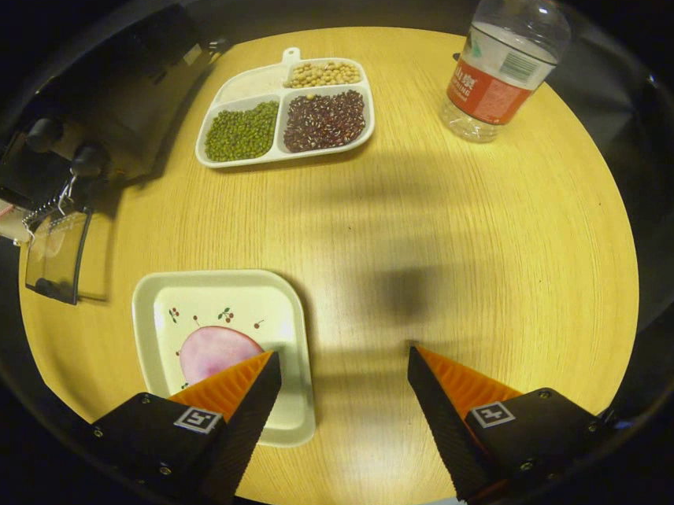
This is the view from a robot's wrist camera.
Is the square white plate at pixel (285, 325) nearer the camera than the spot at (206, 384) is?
No
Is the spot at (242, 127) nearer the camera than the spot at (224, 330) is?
No
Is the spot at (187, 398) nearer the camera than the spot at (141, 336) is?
Yes
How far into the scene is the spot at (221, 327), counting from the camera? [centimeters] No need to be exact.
16
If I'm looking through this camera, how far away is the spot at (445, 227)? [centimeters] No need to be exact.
16
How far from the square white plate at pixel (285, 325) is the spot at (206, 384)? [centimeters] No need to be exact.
7
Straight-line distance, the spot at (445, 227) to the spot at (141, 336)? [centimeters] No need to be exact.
26
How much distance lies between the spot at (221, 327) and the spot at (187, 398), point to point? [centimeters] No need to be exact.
8
